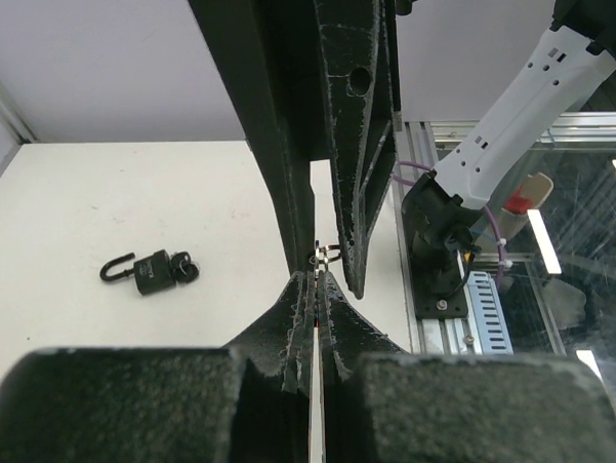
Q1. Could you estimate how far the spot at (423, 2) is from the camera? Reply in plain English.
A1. The depth of the spot at (423, 2) is 60.2 cm.

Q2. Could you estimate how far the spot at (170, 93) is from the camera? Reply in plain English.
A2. The depth of the spot at (170, 93) is 74.1 cm.

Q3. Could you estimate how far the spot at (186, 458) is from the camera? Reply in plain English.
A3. The depth of the spot at (186, 458) is 2.9 cm.

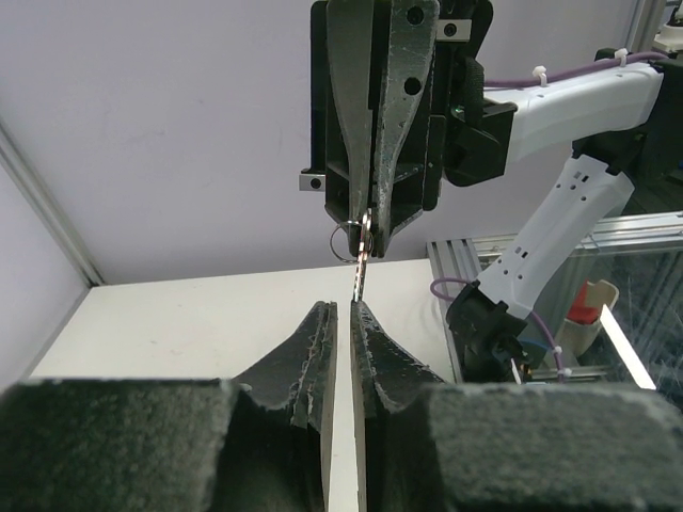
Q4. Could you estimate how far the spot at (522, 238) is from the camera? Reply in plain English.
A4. The depth of the spot at (522, 238) is 49.1 cm.

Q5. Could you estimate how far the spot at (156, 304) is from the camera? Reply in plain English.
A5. The depth of the spot at (156, 304) is 80.3 cm.

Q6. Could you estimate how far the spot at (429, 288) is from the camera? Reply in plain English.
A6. The depth of the spot at (429, 288) is 74.8 cm.

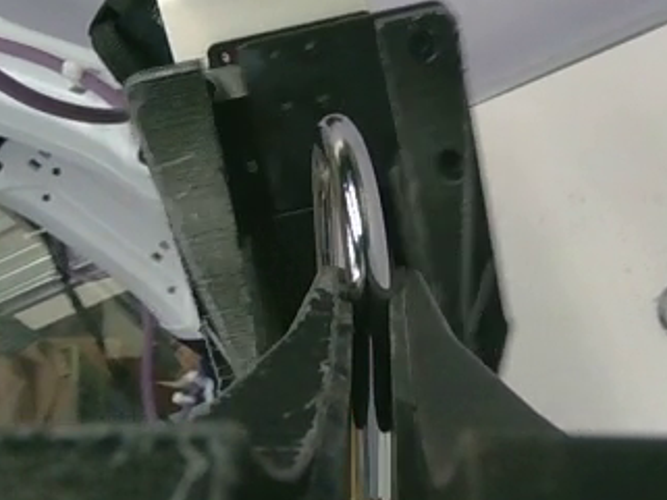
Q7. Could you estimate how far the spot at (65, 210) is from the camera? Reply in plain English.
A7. The depth of the spot at (65, 210) is 54.4 cm.

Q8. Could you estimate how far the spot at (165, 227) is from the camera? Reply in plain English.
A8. The depth of the spot at (165, 227) is 57.2 cm.

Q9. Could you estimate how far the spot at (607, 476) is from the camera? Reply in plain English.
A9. The depth of the spot at (607, 476) is 3.3 cm.

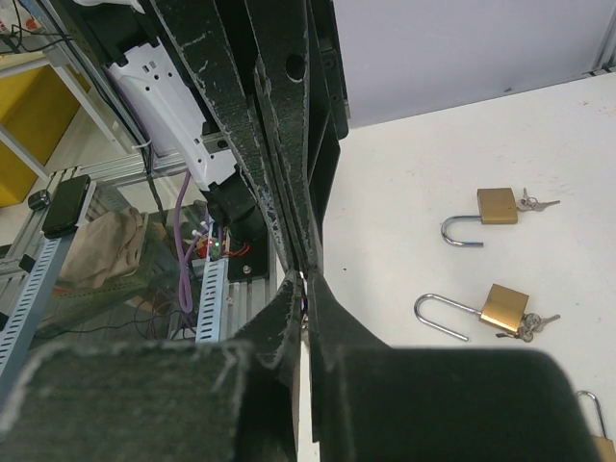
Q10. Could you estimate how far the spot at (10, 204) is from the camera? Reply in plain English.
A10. The depth of the spot at (10, 204) is 223.2 cm.

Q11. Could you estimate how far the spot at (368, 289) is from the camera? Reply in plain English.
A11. The depth of the spot at (368, 289) is 55.3 cm.

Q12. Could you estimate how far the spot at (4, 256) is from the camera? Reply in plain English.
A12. The depth of the spot at (4, 256) is 77.8 cm.

